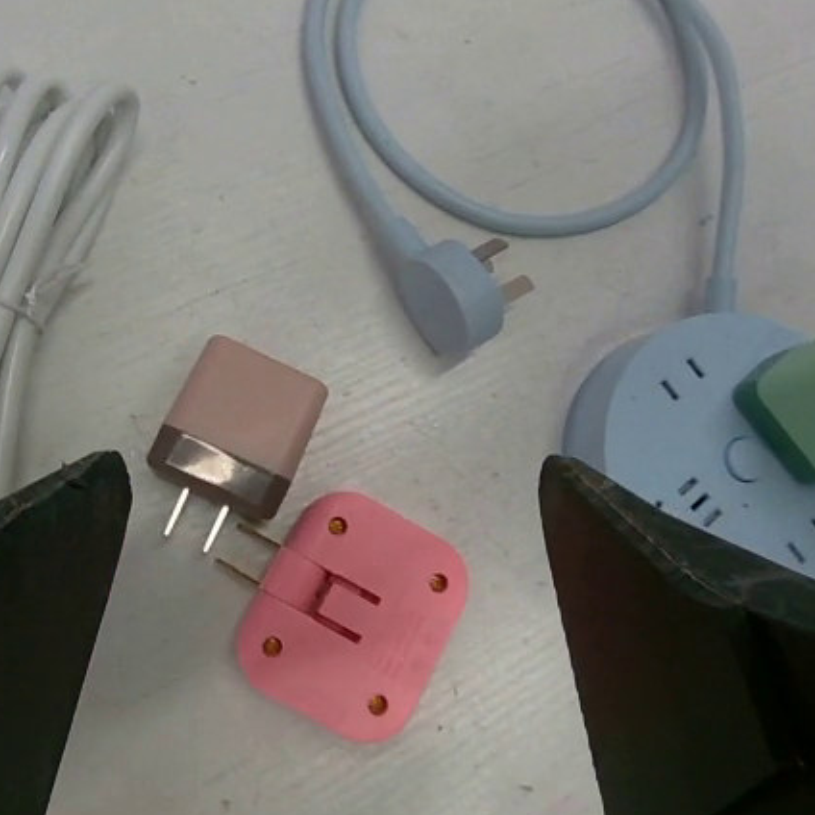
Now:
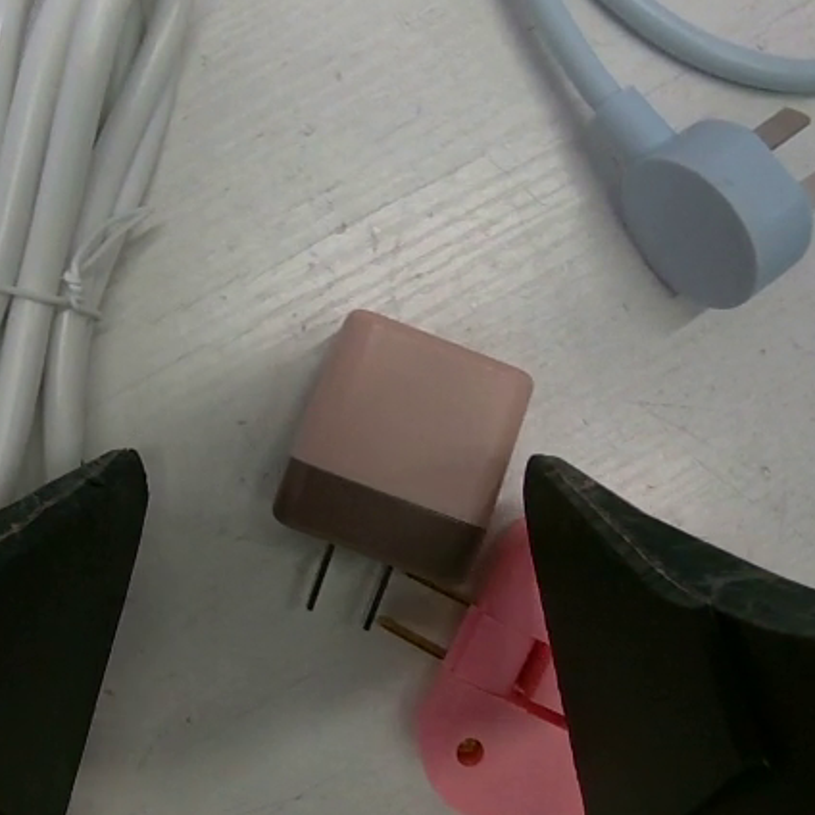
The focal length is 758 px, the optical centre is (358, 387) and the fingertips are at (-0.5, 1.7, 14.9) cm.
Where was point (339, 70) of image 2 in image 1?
[222, 194]
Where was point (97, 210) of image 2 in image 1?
[52, 260]
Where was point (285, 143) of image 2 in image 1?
[182, 236]
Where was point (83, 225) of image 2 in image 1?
[41, 268]
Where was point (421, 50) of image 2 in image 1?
[277, 187]
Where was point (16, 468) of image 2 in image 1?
out of view
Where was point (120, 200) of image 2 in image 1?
[68, 255]
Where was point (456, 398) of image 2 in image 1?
[275, 394]
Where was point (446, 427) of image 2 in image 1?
[268, 411]
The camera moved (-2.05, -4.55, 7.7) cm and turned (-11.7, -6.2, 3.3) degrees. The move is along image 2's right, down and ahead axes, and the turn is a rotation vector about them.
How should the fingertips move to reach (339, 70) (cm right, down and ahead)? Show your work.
Match in image 1: (222, 194)
Lens distortion: small
Without the rotation = (222, 194) rotated by (11.7, 6.2, -3.3) degrees = (282, 28)
Parallax in x = 282 − 339 = -57 px
Pixels from centre = 282 − 358 = -76 px
Depth = (focal length × move right − pixels from centre × move ahead) / parallax = (758 × (-2.05) − (-76) × 7.7) / (-57) = (-1553.9 − (-585.2)) / (-57) = -968.7 / (-57) = 17.0 cm
Right of the camera = (x − centre x) × depth / focal length = (339 − 358) × 17.0 / 758 = -0.4 cm
Down from the camera = (y − centre y) × depth / focal length = (70 − 387) × 17.0 / 758 = -7.1 cm
From the fingertips = (right, down, depth) − fingertips = (-0.4, -7.1, 17.0) − (-0.5, 1.7, 14.9) = (0.1, -8.8, 2.1) cm
Between the fingers? no
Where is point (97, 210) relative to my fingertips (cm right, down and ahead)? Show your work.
Match in image 1: (52, 260)
Lens distortion: small
Without the rotation = (52, 260) rotated by (11.7, 6.2, -3.3) degrees = (119, 117)
Parallax in y = 117 − 210 = -93 px
Pixels from centre = 117 − 387 = -270 px
Depth = (focal length × move down − pixels from centre × move ahead) / parallax = (758 × (-4.55) − (-270) × 7.7) / (-93) = (-3448.9 − (-2079)) / (-93) = -1369.9 / (-93) = 14.7 cm
Right of the camera = (x − centre x) × depth / focal length = (97 − 358) × 14.7 / 758 = -5.1 cm
Down from the camera = (y − centre y) × depth / focal length = (210 − 387) × 14.7 / 758 = -3.4 cm
From the fingertips = (right, down, depth) − fingertips = (-5.1, -3.4, 14.7) − (-0.5, 1.7, 14.9) = (-4.6, -5.1, -0.2) cm
Between the fingers? no
